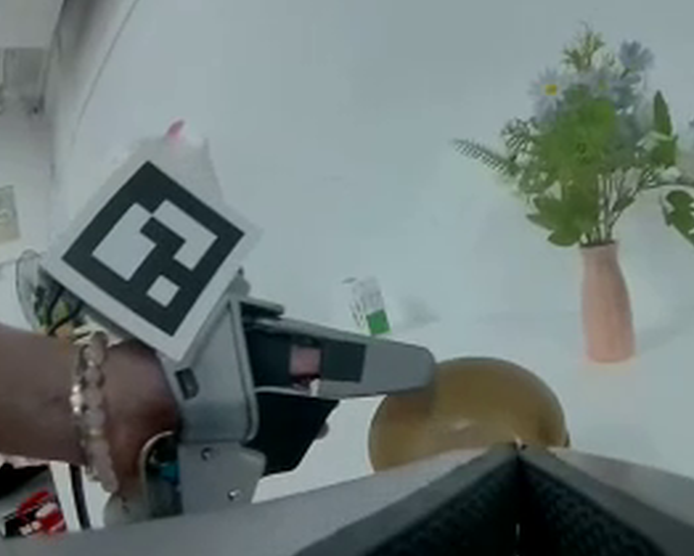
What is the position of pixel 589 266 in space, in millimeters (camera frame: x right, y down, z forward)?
(240, -11, 352)

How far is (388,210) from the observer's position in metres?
0.750

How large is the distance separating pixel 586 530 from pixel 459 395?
154 millimetres

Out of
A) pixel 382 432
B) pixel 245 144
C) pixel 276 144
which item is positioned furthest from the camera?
pixel 245 144

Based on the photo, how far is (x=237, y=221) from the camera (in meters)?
0.179

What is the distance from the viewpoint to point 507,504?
0.091m

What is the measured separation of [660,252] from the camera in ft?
1.310

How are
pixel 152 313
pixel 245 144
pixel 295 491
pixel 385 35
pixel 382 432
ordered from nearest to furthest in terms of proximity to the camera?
pixel 152 313
pixel 382 432
pixel 295 491
pixel 385 35
pixel 245 144

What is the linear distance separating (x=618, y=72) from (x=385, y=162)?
53.1cm

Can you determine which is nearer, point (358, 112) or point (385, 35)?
point (385, 35)

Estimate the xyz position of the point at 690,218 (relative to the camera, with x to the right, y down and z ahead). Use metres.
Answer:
(0.252, -0.045, 0.223)

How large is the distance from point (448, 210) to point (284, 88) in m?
0.521

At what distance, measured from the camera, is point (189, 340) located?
16.0 centimetres

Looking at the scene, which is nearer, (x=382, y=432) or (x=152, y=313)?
(x=152, y=313)

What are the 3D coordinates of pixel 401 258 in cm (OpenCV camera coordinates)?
(9.8, -3.7, 75.4)

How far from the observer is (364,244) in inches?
32.35

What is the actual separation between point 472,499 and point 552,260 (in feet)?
1.707

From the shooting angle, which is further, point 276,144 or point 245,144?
point 245,144

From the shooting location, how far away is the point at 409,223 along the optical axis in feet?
2.357

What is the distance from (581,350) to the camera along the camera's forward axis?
1.336ft

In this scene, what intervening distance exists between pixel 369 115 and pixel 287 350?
0.629 metres

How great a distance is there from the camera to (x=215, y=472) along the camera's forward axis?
0.177 meters

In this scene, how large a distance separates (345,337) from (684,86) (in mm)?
480
